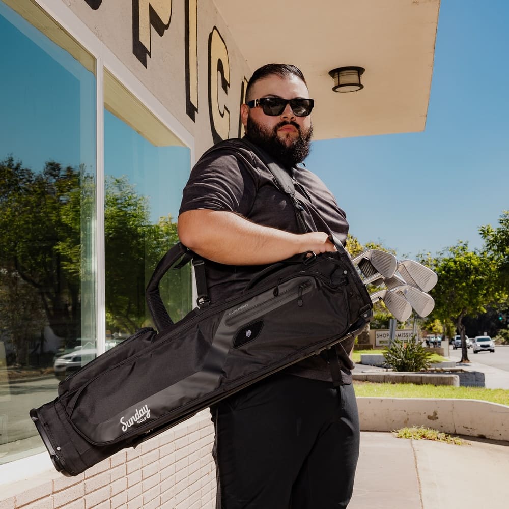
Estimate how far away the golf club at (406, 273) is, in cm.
177.4
